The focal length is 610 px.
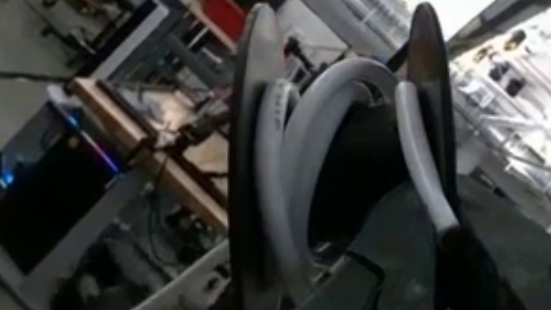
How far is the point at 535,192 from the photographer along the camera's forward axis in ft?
15.903

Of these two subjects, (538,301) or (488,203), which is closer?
(538,301)

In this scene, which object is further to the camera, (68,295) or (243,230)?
(68,295)

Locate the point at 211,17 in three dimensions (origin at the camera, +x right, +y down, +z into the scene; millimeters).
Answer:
(-464, -1028, 4611)

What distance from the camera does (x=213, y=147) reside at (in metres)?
2.560

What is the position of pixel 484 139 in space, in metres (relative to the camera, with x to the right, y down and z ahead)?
(1.761, -0.119, 4.960)

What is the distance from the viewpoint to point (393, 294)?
0.210ft

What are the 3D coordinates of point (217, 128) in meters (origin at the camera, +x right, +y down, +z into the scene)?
(-0.231, -0.114, 2.608)

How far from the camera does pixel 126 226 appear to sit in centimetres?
308.9

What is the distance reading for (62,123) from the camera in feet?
8.688

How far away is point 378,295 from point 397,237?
0.014 m

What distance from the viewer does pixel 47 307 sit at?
253.0 cm

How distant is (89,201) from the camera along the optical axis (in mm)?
2560

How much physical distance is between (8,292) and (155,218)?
804 millimetres

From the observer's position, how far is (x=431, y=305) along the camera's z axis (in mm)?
63

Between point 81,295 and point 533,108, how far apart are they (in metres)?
3.703

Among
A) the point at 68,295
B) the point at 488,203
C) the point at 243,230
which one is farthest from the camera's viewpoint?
the point at 68,295

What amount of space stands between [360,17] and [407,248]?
5.162 m

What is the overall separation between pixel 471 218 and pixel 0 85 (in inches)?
159.77

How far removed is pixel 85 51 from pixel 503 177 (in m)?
3.519

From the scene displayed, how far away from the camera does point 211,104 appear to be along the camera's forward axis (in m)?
2.997

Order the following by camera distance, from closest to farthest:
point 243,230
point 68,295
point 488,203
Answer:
point 488,203, point 243,230, point 68,295

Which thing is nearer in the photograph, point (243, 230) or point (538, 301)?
point (538, 301)
